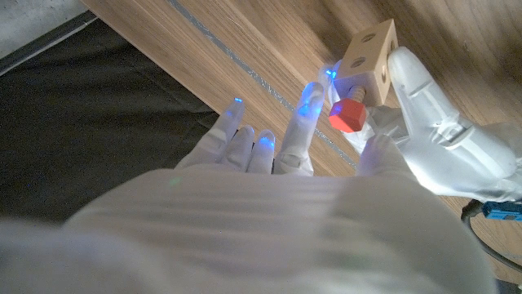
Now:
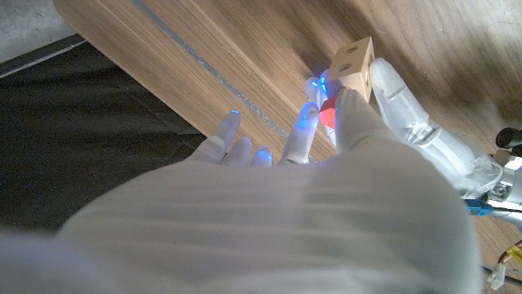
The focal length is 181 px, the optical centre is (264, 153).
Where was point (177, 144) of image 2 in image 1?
[191, 122]
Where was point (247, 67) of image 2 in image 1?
[257, 40]
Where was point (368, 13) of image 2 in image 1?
out of view
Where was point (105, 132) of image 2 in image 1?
[123, 111]
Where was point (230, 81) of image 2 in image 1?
[239, 56]
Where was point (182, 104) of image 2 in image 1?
[194, 82]
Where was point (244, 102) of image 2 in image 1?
[255, 79]
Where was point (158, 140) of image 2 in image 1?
[173, 118]
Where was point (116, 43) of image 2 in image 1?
[125, 19]
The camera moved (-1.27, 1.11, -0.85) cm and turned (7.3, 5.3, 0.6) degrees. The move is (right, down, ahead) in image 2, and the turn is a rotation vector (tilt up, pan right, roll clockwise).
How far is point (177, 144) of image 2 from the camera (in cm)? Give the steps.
Same point in image 1: (191, 122)
Lens distortion: small
Without the rotation = (191, 122) rotated by (-7.3, -5.3, -0.6) degrees = (172, 145)
Disparity in x = 172 - 177 = -5 px, too small to triangulate
Depth by eye ≈ 56.0 cm
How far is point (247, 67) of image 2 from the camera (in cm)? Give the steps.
Same point in image 1: (257, 40)
Lens distortion: small, but non-square pixels can throw off triangulation
Depth by eye ≈ 35.3 cm
